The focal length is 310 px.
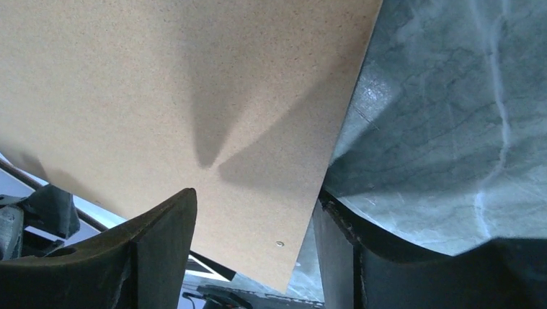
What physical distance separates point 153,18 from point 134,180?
0.150m

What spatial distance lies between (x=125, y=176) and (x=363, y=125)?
0.183 meters

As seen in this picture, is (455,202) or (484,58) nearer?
(484,58)

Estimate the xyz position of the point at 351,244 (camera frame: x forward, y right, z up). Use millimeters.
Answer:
(80, 20, -23)

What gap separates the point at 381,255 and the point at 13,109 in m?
0.270

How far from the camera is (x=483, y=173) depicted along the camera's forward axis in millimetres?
98

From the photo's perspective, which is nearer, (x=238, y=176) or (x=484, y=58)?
(x=484, y=58)

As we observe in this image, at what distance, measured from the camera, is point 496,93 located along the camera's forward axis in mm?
78

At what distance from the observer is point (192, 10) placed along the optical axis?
0.094 m

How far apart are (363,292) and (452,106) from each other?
2.16 inches

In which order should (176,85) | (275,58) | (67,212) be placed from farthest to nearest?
(67,212) → (176,85) → (275,58)

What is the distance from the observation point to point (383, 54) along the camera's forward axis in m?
0.083

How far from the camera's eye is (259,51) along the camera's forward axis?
3.75 inches

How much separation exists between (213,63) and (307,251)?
156 mm

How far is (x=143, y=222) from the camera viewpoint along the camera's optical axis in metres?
0.096

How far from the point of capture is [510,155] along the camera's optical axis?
0.089m

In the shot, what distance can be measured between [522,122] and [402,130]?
0.098 ft

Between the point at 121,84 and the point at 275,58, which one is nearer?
the point at 275,58

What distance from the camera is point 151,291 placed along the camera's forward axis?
8.8cm

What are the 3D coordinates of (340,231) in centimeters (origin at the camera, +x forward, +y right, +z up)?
(9.1, 1.9, -2.2)

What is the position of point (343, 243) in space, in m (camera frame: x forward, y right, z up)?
(0.086, 0.019, -0.025)

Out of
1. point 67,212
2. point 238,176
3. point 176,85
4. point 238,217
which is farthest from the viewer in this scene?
point 67,212

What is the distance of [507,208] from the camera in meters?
0.105
